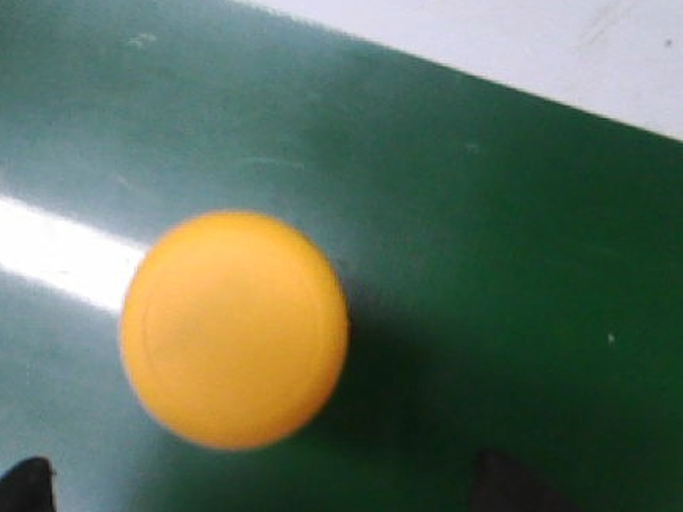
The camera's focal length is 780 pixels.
Input: Is the yellow button small enough across to fit a 2 centimetres opening?
(1) Yes
(2) No
Output: (2)
Input: For this image, determine the depth of the yellow button.
(1) 12.7 centimetres
(2) 17.9 centimetres
Output: (1)
